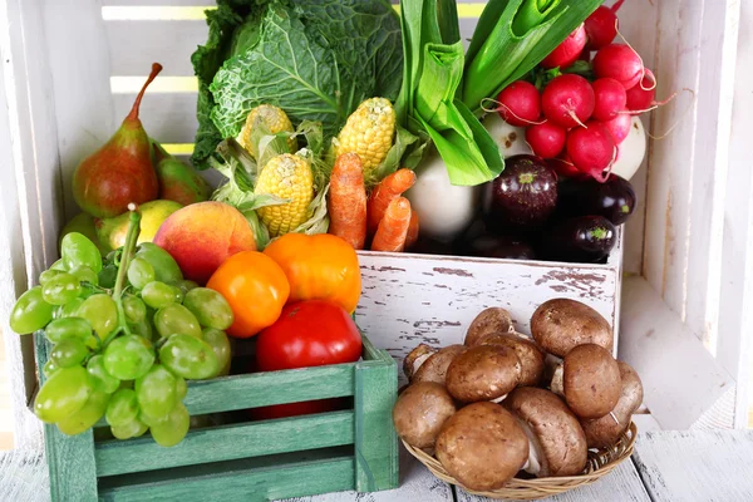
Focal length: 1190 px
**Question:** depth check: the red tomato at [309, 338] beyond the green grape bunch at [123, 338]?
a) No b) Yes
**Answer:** b

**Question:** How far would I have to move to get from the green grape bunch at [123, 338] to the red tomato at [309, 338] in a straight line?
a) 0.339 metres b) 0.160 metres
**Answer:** b

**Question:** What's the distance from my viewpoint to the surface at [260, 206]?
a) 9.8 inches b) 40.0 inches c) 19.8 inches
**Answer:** b

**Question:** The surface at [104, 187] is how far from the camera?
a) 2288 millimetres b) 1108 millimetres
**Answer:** b

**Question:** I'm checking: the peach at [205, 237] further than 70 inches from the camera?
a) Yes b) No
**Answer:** b

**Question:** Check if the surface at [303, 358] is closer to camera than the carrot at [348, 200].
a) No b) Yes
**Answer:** b

